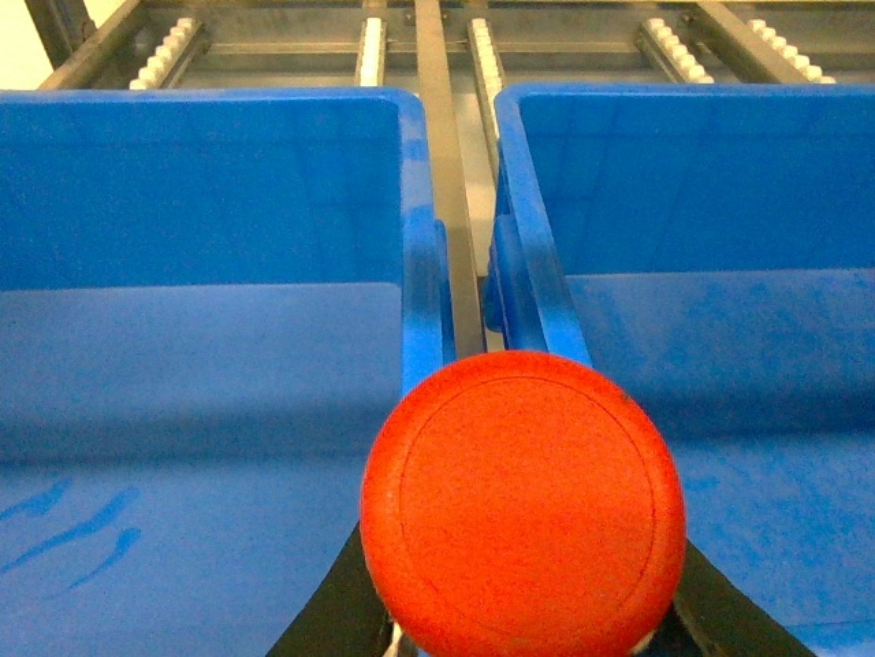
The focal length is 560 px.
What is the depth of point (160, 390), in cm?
38.0
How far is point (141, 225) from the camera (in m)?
0.39
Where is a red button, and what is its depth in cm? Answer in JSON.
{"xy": [522, 505], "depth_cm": 6.2}
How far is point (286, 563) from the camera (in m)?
0.31
